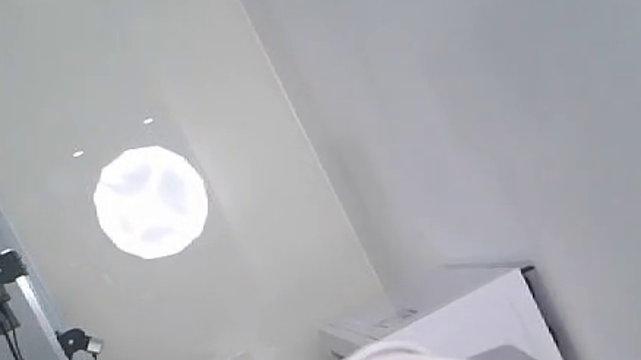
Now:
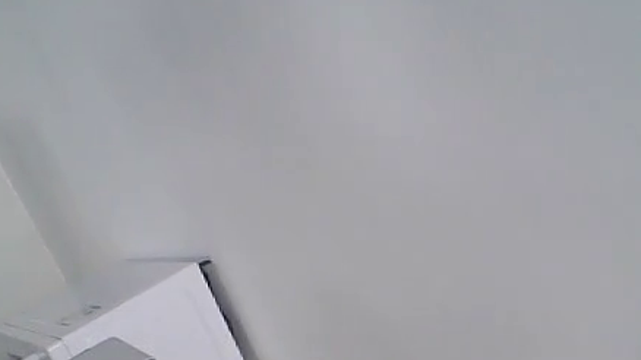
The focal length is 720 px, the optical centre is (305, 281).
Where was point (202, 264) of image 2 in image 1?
[525, 270]
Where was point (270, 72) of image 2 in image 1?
[616, 52]
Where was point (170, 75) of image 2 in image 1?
[497, 71]
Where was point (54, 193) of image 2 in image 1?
[375, 201]
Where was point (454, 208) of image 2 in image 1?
out of view
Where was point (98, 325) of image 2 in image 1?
[416, 329]
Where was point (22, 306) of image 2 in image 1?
[343, 309]
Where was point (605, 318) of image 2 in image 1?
out of view
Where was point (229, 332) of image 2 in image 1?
[552, 344]
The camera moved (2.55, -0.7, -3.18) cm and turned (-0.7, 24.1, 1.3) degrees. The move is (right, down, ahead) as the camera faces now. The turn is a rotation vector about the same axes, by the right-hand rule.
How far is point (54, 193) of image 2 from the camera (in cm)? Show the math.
Match in image 1: (375, 201)
Lens distortion: small
Without the rotation = (375, 201) rotated by (0.7, -24.1, -1.3) degrees = (61, 190)
Disparity in x = 61 - 54 = 7 px, too small to triangulate
Depth ≈ 189.5 cm
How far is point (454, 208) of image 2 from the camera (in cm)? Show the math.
Match in image 1: out of view, so can't triangulate
Depth ≈ 80.7 cm
